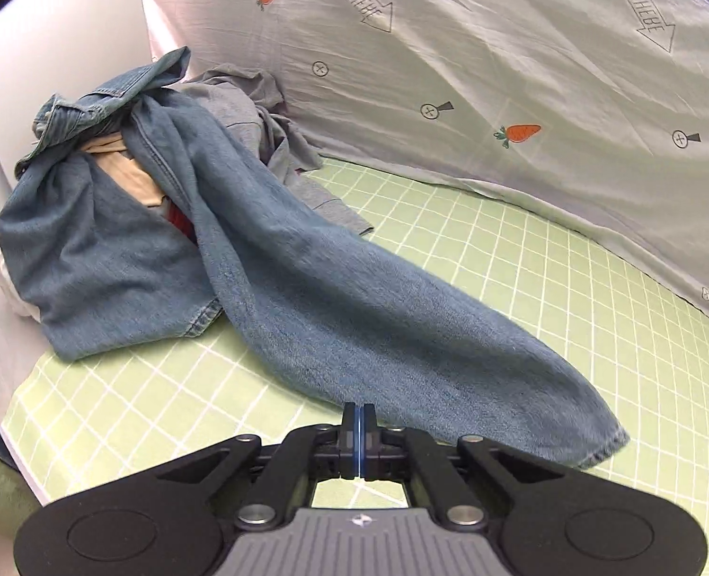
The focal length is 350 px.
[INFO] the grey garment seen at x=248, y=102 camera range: 0.439 meters
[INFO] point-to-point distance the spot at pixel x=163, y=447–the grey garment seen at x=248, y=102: 0.441 meters
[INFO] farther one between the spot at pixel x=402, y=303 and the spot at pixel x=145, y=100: The spot at pixel x=145, y=100
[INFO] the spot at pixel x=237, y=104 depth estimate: 0.425 meters
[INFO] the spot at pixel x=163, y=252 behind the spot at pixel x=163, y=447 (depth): 0.090 meters
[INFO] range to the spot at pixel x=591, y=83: 0.342 meters
